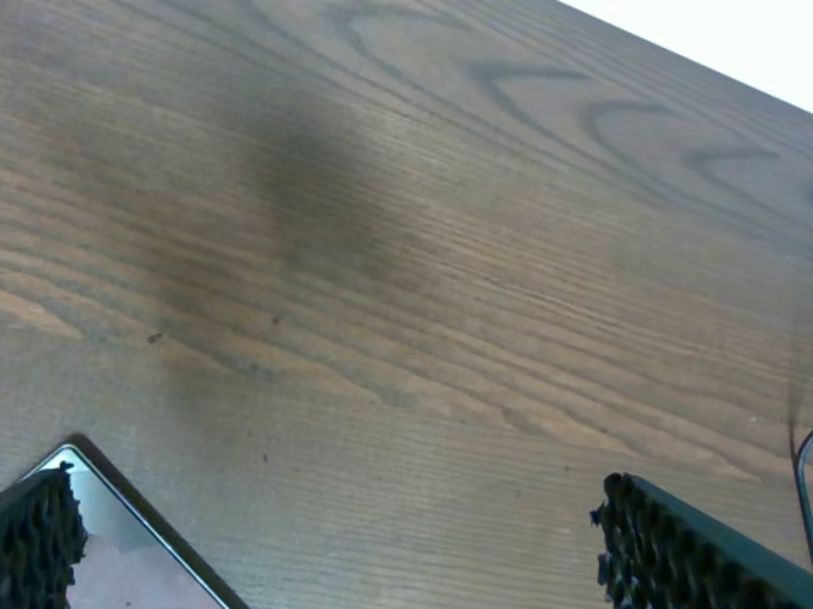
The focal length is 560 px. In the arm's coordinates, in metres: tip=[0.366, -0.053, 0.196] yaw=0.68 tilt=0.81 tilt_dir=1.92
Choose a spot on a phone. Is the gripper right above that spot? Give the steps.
Phone: pixel (142, 572)
Where the gripper would land: (222, 486)
Error right in the image ≈ -0.034 m
Error up in the image ≈ -0.038 m
Image right, in the arm's axes = (cos(yaw), sin(yaw)) = (cos(0.68), sin(0.68)) = (0.778, 0.629)
Image up, in the arm's axes = (-sin(yaw), cos(yaw)) = (-0.629, 0.778)
Move = error right · image right + error up · image up = -0.034 · (0.778, 0.629) + (-0.038) · (-0.629, 0.778) = (-0.003, -0.051) m
Goal = tip + move = (0.366, -0.053) + (-0.003, -0.051) = (0.363, -0.104) m
Distance to move = √((-0.003)² + (-0.051)²) = 0.051 m
Lined up (within 0.02 m)? 0.051 ≥ 0.02, so no
